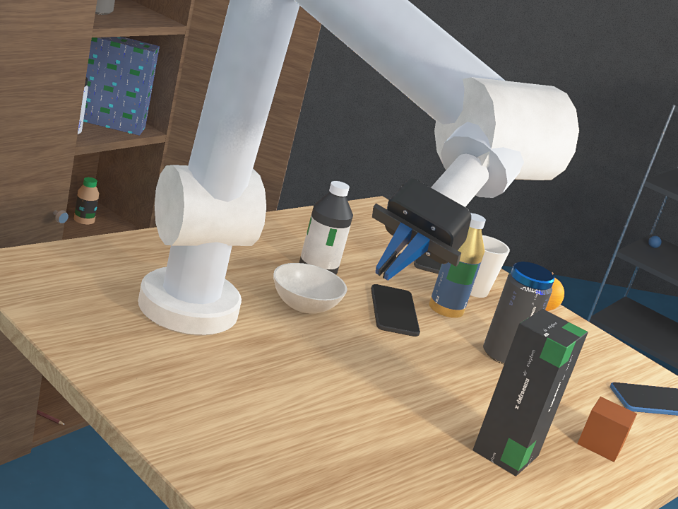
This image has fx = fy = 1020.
range to the phone at pixel (395, 310): 1.6 m
range to point (470, 271): 1.6 m
range to the bottle at pixel (328, 229): 1.6 m
range to the jar at pixel (517, 306): 1.5 m
range to the bowl at pixel (308, 286): 1.6 m
range to point (464, 145): 1.1 m
viewer distance to point (312, 293): 1.6 m
3D distance between the phone at pixel (395, 310) and point (664, 152): 2.8 m
